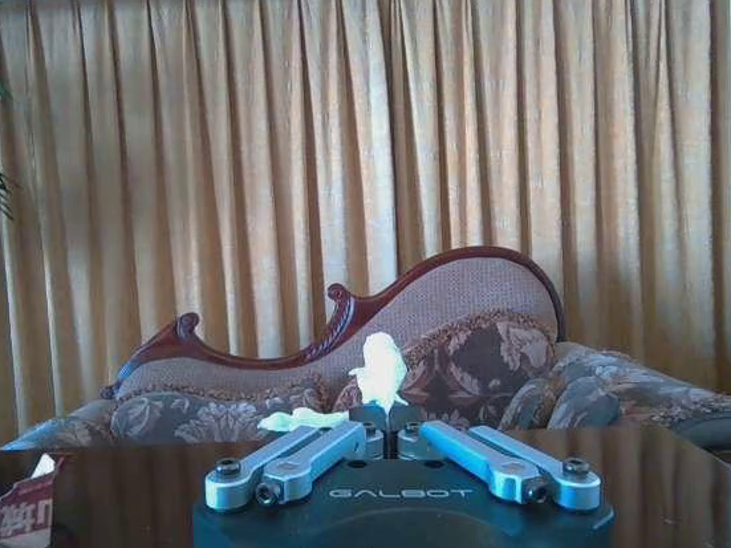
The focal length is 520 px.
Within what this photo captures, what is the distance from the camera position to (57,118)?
2.430m

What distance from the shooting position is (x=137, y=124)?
243.1 centimetres

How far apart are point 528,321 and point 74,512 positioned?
1.391 meters

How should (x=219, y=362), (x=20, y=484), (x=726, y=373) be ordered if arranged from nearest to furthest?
(x=20, y=484) < (x=219, y=362) < (x=726, y=373)

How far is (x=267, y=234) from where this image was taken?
95.32 inches

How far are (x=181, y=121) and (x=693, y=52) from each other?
237.1 cm

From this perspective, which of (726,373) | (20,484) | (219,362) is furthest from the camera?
(726,373)

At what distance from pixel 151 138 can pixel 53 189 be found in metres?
0.531

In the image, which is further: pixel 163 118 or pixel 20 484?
pixel 163 118

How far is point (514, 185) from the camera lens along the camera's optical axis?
8.012ft

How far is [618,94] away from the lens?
2.422 m

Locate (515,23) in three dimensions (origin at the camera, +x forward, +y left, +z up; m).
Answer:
(2.426, -0.688, 1.150)

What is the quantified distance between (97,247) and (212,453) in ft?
6.905

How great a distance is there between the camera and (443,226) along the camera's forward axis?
2.463 metres

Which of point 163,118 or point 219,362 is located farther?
point 163,118

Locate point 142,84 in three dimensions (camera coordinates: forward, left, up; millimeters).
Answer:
(2424, 1037, 883)

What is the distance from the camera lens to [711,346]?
2394mm

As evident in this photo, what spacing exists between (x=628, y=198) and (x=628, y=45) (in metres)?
0.696

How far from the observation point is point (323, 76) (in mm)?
2408

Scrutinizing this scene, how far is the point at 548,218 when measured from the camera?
7.967 feet

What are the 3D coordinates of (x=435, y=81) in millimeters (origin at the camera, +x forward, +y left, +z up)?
(2430, -324, 886)

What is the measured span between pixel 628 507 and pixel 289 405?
1.275 meters
